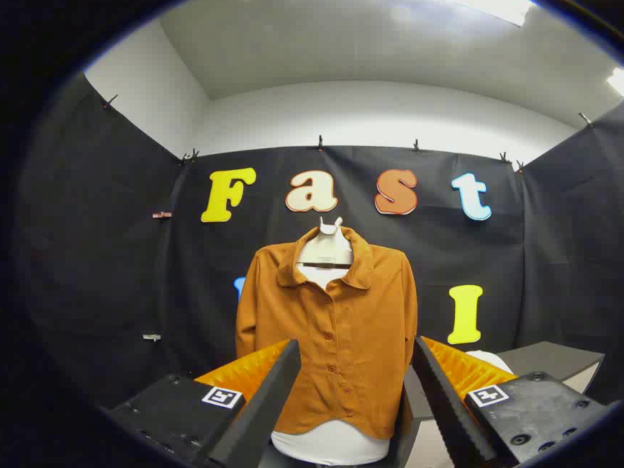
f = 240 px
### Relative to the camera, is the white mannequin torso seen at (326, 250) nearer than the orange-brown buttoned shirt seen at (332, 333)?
No.

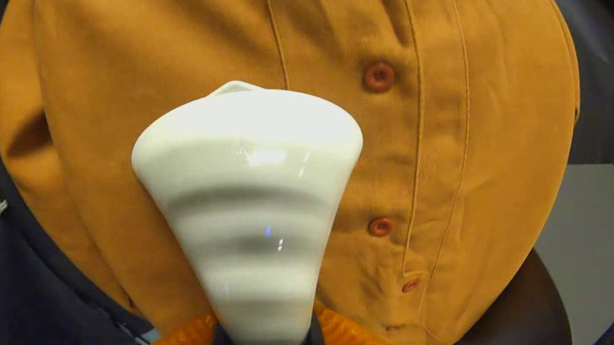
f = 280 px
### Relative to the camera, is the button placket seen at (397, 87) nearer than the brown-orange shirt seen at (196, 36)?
No.

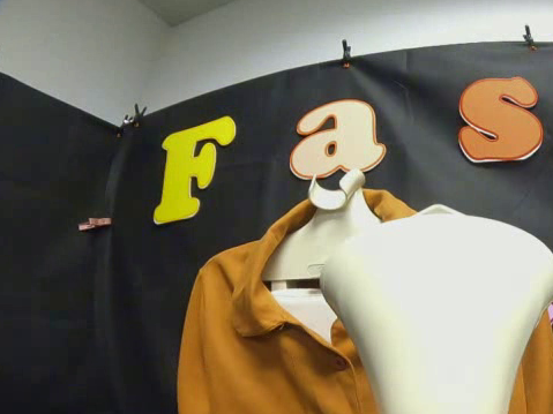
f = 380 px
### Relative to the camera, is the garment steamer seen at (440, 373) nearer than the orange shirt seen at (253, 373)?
Yes.

